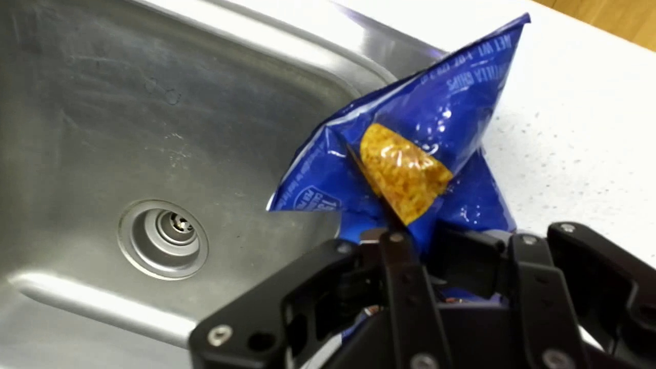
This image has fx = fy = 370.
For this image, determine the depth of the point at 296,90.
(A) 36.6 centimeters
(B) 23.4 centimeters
(A) 36.6 centimeters

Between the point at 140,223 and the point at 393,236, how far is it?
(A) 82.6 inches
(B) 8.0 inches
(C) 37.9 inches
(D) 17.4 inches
(D) 17.4 inches

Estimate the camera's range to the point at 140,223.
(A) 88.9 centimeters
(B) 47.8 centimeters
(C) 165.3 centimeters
(B) 47.8 centimeters

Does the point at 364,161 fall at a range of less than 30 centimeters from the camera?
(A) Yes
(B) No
(A) Yes

